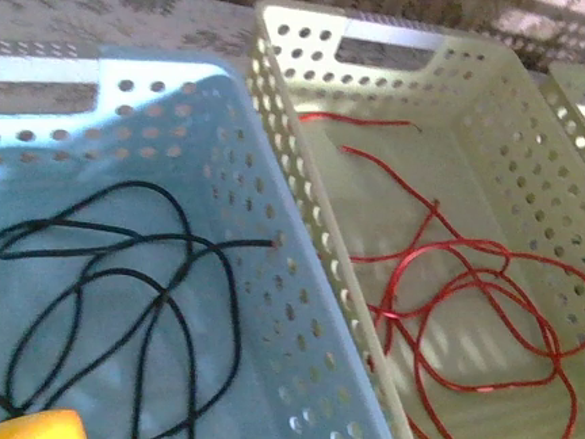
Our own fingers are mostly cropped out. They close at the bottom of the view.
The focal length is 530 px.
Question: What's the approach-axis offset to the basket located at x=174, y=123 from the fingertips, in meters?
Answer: 0.209 m

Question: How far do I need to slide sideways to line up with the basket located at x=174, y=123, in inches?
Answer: 3.4 in left

